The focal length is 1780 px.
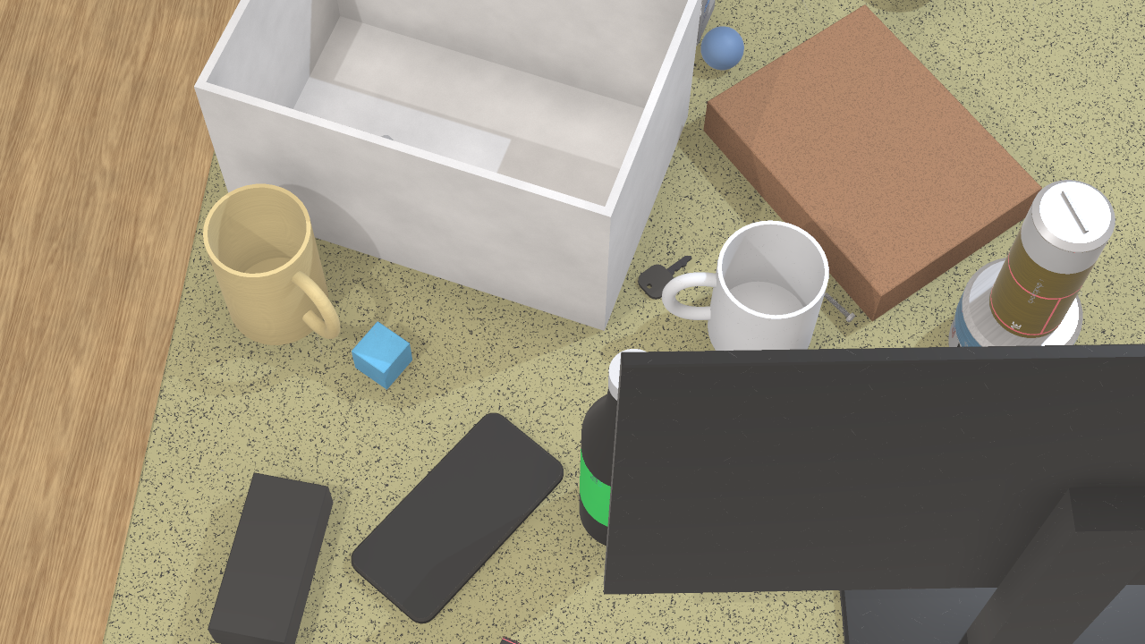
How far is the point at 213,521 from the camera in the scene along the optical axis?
125.3 centimetres

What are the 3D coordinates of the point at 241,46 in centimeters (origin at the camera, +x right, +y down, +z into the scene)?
(-23.3, -19.4, 125.6)

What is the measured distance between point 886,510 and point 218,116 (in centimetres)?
54.4

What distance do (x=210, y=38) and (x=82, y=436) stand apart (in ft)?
1.846

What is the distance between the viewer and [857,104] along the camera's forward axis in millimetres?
1362

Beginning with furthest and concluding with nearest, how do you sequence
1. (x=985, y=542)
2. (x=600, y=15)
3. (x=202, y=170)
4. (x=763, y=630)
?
(x=202, y=170)
(x=600, y=15)
(x=763, y=630)
(x=985, y=542)

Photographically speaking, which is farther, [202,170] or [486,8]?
[202,170]

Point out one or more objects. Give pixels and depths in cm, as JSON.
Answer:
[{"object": "box", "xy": [870, 159], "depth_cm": 134.0}, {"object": "mug", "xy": [762, 283], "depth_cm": 133.6}]

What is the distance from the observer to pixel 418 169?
120.5 centimetres

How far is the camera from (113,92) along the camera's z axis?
7.417 feet

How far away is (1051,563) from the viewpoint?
1.008 metres

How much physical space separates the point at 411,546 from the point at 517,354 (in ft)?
0.551

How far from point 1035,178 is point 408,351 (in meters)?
0.505

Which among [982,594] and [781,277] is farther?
[781,277]

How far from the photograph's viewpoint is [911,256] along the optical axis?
1.304 meters

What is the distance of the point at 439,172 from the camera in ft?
3.929

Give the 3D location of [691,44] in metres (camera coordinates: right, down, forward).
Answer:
(0.087, -0.202, 1.294)

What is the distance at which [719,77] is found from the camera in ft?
4.669
